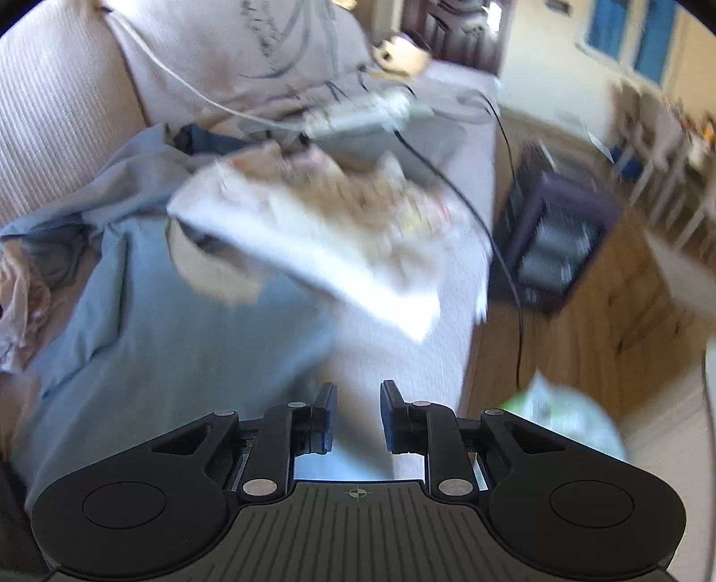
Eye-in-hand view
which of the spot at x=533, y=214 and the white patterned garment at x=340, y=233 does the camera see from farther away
The spot at x=533, y=214
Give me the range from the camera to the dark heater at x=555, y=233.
69.3 cm
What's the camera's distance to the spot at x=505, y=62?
225.3 cm
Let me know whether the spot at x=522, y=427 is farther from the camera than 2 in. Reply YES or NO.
YES
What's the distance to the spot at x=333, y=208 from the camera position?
29.7 cm
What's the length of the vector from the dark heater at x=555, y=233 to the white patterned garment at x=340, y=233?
64.8 cm
